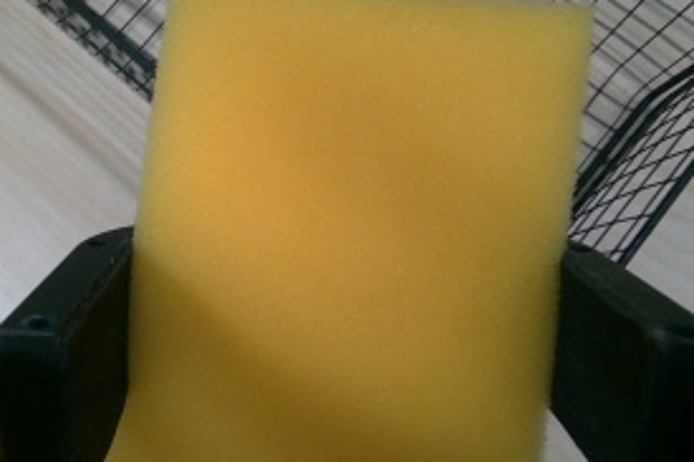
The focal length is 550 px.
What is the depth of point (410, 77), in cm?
8.3
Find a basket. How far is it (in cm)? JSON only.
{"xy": [672, 107], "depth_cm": 22.3}
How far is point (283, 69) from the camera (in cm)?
8.4
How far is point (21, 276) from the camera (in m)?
0.23
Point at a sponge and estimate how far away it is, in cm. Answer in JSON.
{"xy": [347, 246], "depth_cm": 8.4}
